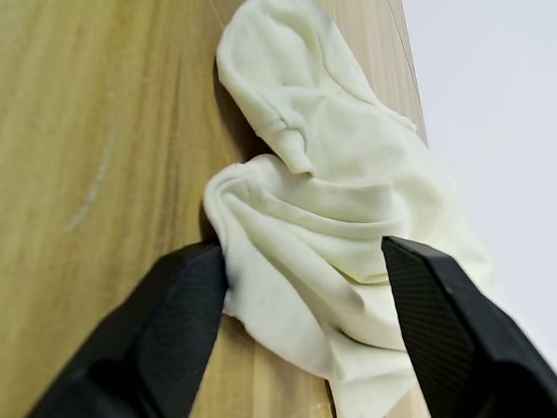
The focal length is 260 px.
Question: Report the depth difference of the spot at column 186, row 148 with respect to the spot at column 47, row 149.
Answer: 1.1 in

Question: please estimate depth for the spot at column 319, row 191
Answer: 4.8 in

Question: Which one is closer up, the spot at column 244, row 12 or the spot at column 48, row 239?
Answer: the spot at column 48, row 239

Question: Say the depth of the spot at column 355, row 388.
Answer: 5.3 in

